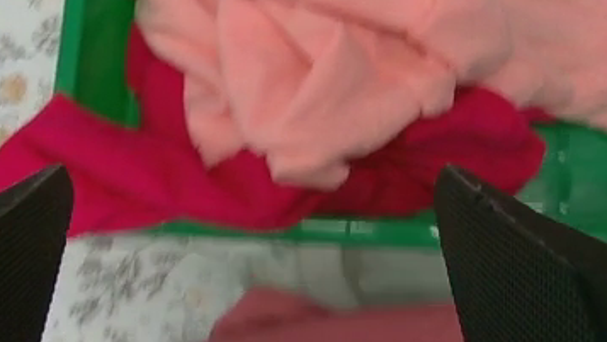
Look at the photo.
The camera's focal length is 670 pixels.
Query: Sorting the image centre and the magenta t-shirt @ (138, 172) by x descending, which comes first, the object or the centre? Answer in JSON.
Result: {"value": "the centre"}
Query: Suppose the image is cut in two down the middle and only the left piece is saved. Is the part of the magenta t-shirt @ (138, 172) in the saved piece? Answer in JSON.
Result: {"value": "yes"}
